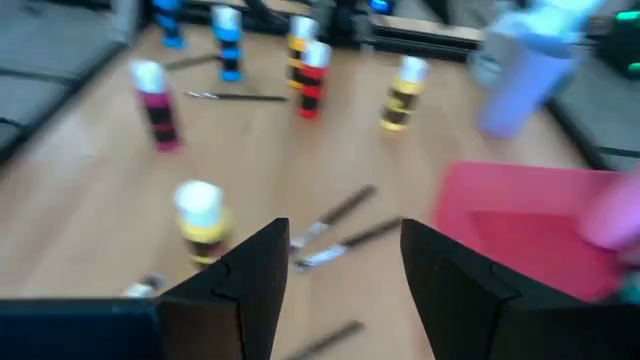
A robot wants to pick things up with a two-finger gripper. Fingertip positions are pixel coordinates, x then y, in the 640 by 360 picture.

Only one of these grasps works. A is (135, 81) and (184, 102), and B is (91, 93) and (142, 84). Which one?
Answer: A

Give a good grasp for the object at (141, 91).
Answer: [[135, 111], [173, 80]]

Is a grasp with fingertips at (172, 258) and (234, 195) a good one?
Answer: Yes

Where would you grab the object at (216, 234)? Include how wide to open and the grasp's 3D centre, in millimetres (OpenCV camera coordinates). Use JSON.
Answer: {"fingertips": [[168, 233], [240, 215]], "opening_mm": 52, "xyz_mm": [-85, 35, 244]}

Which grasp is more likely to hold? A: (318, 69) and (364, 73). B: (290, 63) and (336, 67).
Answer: B

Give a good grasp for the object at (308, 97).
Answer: [[296, 62], [332, 75]]

